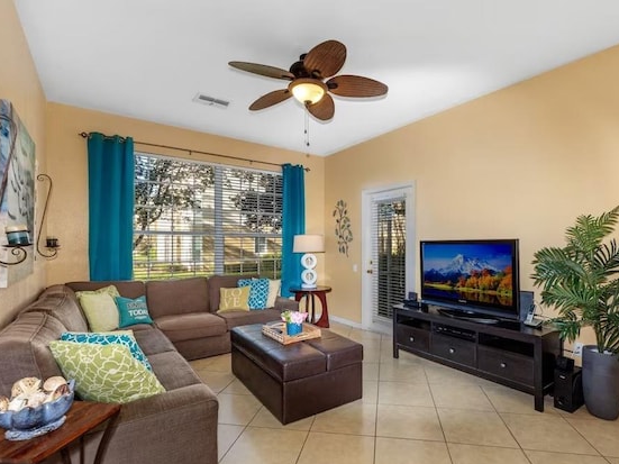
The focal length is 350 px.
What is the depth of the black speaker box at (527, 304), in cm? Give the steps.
Edge pixels: (523, 290), (523, 321)
True size ≈ 27.3 cm
Apparent size = 321 - 290 = 31 px
Depth = focal length × true size / apparent size = 350 × 27.3 / 31 = 308.2 cm
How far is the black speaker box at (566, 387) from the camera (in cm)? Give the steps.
Edge pixels: (565, 370), (568, 412)
True size ≈ 32.5 cm
Apparent size = √((568 - 565)² + (412 - 370)²) = 42 px
Depth = focal length × true size / apparent size = 350 × 32.5 / 42 = 270.8 cm
